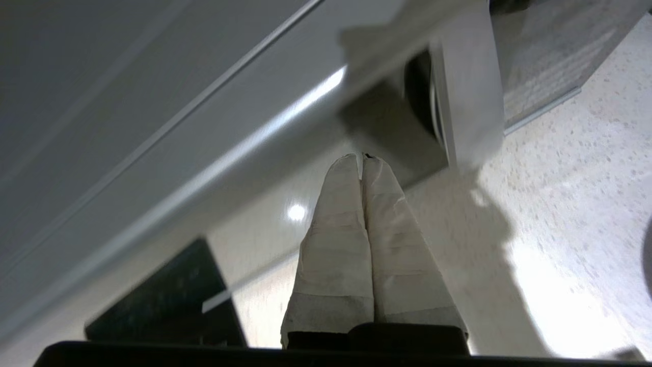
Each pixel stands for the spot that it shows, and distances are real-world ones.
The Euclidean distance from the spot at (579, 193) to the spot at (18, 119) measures 17.4in.
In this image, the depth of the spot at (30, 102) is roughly 7.4in.
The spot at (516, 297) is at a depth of 12.7in.
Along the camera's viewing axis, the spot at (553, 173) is 12.6in out.
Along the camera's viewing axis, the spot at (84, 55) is 6.6in out.
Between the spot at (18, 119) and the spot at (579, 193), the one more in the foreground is the spot at (18, 119).
